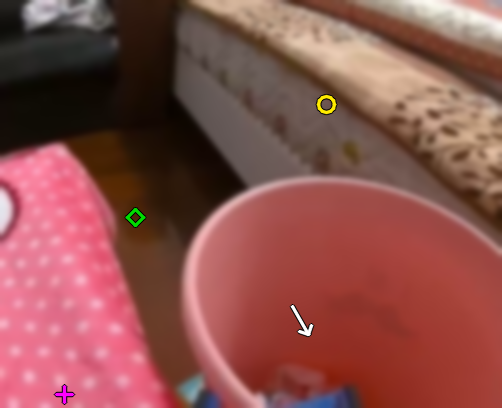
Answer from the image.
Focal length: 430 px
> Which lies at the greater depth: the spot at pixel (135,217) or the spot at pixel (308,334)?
the spot at pixel (135,217)
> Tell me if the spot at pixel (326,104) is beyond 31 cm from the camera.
yes
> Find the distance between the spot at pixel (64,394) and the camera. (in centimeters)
18.5 cm
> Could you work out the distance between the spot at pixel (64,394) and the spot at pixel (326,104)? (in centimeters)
63.1 cm
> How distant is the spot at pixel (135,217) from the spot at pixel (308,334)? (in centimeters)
82.6 cm
